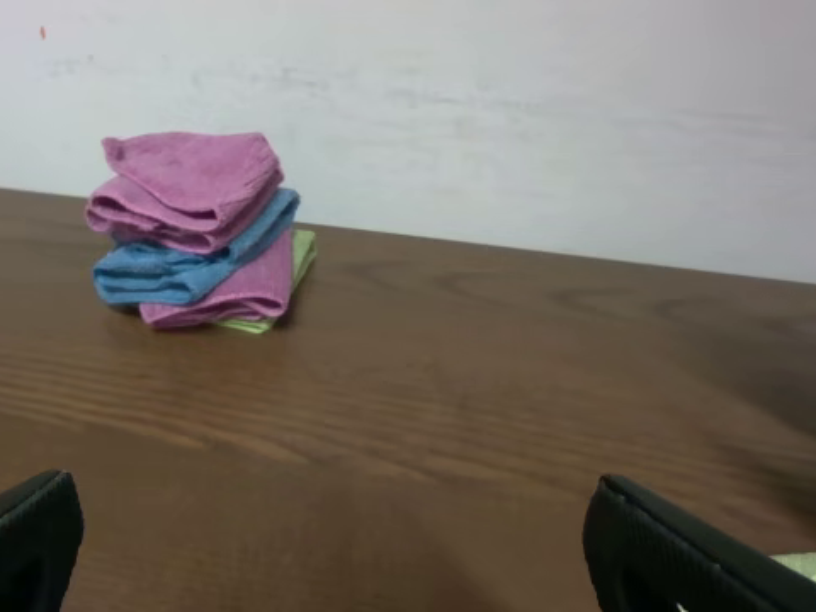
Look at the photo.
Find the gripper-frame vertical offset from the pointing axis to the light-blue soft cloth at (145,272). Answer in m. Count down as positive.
0.084

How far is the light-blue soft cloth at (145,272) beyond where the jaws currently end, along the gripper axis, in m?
0.305

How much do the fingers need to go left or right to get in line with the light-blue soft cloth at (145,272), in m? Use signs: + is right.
-0.134

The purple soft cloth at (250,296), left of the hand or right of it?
left

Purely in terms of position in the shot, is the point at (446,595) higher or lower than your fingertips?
lower

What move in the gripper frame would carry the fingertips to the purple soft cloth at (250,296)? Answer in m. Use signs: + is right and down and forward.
-0.057, 0.101, 0.299

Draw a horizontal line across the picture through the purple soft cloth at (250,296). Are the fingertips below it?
yes

